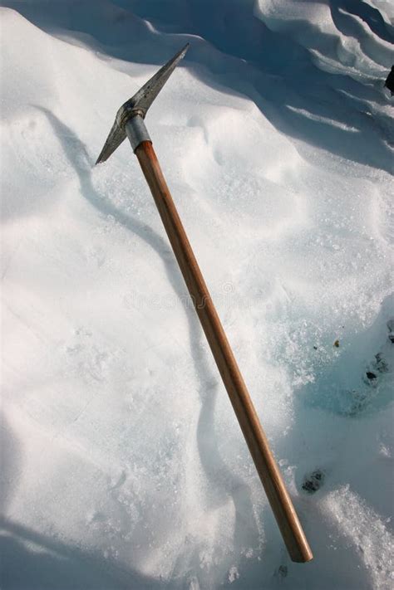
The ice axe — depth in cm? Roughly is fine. Around 110 cm
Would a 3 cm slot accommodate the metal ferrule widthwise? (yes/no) No
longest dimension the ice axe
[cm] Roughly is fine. Around 87 cm
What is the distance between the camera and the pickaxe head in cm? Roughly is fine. Around 119 cm
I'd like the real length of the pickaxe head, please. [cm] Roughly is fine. Around 29 cm
